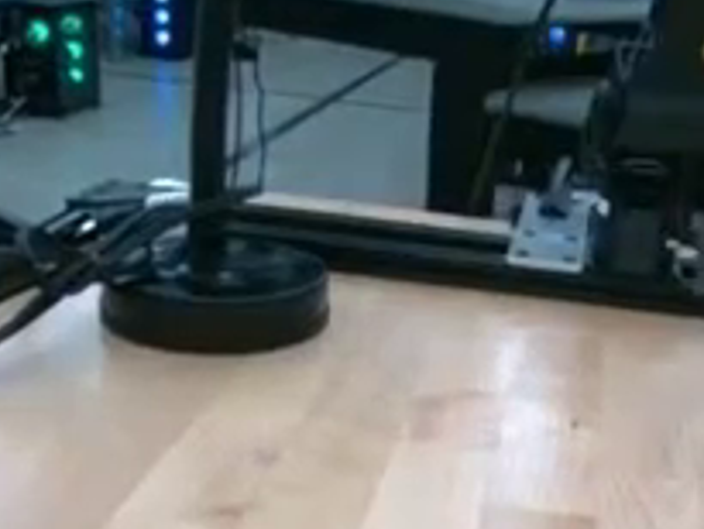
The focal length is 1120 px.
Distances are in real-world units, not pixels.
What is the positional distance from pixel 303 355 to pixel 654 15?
0.912 feet

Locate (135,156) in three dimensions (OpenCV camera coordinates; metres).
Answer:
(-0.718, -0.359, 4.096)

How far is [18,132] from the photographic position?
436.5 centimetres

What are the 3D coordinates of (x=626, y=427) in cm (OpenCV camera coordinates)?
(14.1, 8.3, 55.3)

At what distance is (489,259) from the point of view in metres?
0.759

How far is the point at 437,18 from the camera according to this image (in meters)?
1.177

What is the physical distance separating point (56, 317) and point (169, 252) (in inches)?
2.83

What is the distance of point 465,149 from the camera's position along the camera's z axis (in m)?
1.189

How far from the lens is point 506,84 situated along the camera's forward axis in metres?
1.147

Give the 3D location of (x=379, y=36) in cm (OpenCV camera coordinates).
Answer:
(3.5, -23.8, 122.2)

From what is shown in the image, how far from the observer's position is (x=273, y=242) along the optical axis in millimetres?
719

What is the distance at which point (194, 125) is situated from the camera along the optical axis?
672 millimetres

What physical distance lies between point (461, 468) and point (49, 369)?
0.223 meters

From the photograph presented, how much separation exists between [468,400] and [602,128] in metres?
0.206

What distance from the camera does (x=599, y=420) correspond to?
561 mm

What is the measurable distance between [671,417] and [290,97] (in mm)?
3775

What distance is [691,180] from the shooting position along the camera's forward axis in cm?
71.6
